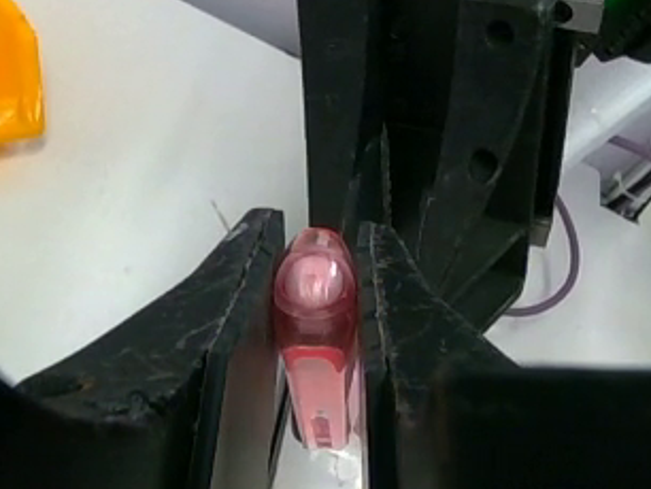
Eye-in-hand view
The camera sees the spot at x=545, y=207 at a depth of 25 cm.
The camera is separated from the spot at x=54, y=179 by 57 cm.
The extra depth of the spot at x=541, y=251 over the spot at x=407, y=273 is 64 cm.
